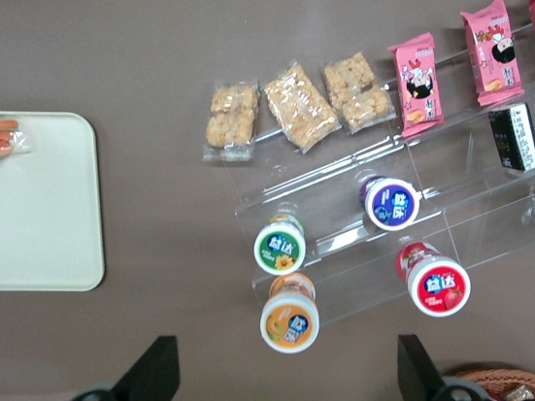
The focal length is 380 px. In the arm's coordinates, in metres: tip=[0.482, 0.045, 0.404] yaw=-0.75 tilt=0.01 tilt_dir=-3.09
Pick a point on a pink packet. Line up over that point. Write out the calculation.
Pink packet: at (415, 63)
Going straight down, the gripper lands at: (312, 208)
Gap right in the image ≈ 0.135 m
Gap up in the image ≈ 0.191 m
Image right, in the arm's axes = (cos(yaw), sin(yaw)) = (cos(-0.75), sin(-0.75)) = (0.732, -0.682)
Image up, in the arm's axes = (-sin(yaw), cos(yaw)) = (0.682, 0.732)
Move = gap right × image right + gap up × image up = 0.135 × (0.732, -0.682) + 0.191 × (0.682, 0.732) = (0.229, 0.048) m
New position = tip + move = (0.482, 0.045) + (0.229, 0.048) = (0.711, 0.093) m
Distance to move = √(0.229² + 0.048²) = 0.234 m
Lined up before moving (within 0.02 m)? 0.234 ≥ 0.02, so no
